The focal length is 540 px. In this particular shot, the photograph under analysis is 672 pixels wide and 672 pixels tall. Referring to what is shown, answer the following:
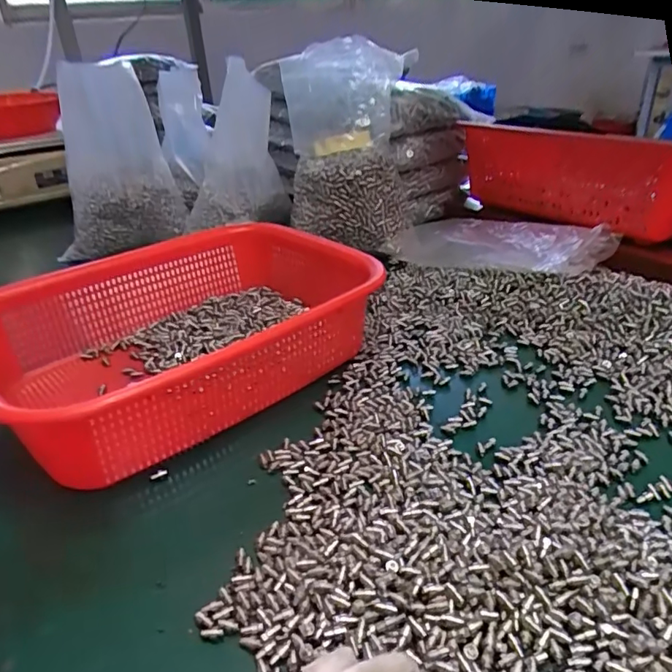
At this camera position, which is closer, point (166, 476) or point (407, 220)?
point (166, 476)

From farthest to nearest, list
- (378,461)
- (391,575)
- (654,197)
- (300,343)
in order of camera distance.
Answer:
(654,197), (300,343), (378,461), (391,575)

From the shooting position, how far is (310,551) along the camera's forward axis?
272 mm

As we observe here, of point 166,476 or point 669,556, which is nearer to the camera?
point 669,556

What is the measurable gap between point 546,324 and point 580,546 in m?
0.234

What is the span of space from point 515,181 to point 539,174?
0.095ft

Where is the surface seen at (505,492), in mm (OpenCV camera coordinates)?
(95, 88, 302)

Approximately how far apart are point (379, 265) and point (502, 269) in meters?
0.154

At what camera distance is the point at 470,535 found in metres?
0.272

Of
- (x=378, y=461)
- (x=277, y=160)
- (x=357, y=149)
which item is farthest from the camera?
(x=277, y=160)

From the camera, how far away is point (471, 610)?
0.236m

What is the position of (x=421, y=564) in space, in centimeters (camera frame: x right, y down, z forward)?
(4.0, 10.9, 25.4)

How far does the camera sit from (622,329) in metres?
0.424

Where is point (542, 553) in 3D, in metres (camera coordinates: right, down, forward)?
(0.098, 0.104, 0.256)

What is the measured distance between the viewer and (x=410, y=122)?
648mm

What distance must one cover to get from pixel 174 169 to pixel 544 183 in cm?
51.6

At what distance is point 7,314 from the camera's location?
1.368ft

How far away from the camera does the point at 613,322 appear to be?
1.417 ft

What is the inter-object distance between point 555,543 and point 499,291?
0.281m

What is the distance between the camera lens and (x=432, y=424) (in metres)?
0.356

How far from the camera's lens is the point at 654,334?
0.415 meters

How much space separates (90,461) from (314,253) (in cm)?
27.0

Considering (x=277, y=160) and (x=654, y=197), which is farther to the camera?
(x=277, y=160)
